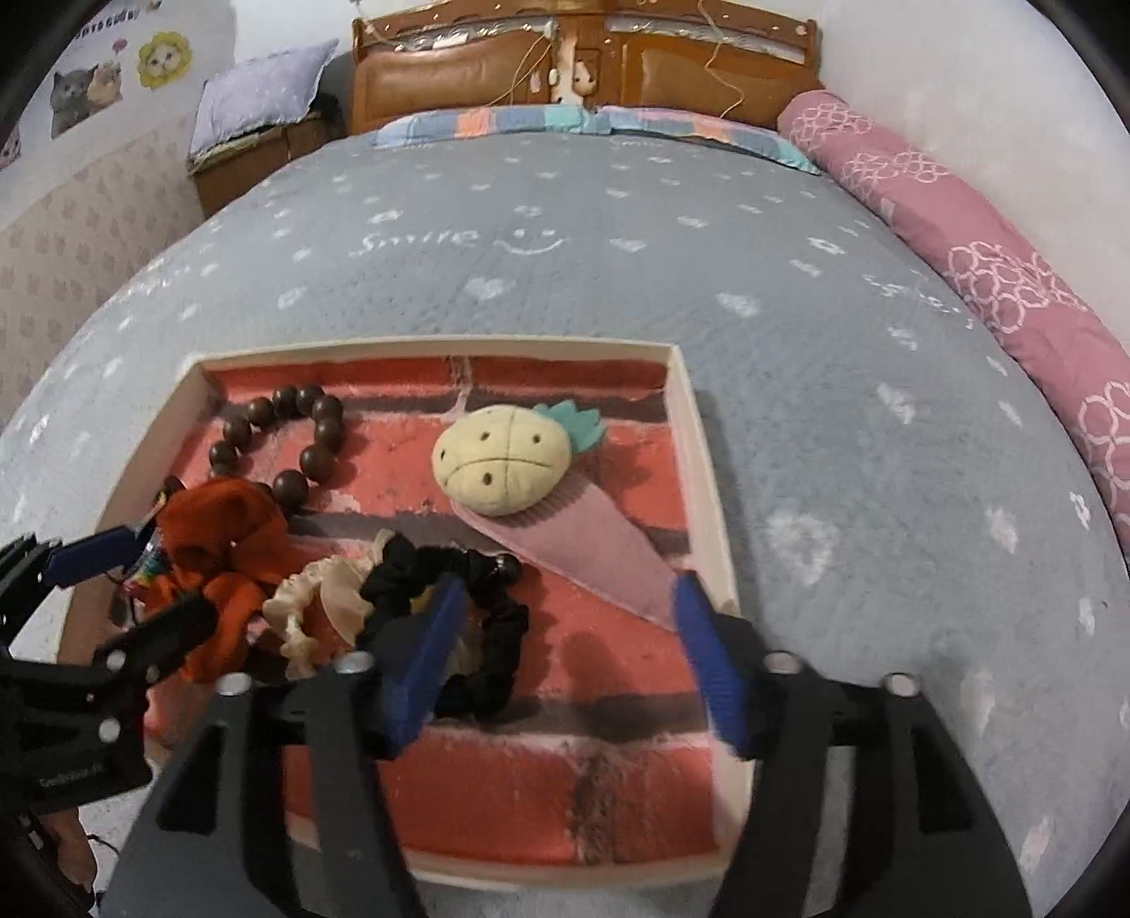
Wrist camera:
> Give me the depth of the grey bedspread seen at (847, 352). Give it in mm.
286 millimeters
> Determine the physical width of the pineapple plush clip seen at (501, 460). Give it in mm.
59 millimeters
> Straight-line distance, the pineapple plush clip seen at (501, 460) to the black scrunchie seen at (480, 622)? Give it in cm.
6.1 centimeters
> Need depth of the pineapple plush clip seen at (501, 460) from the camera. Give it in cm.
16.1 centimeters
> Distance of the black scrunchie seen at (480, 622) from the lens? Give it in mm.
150 millimeters
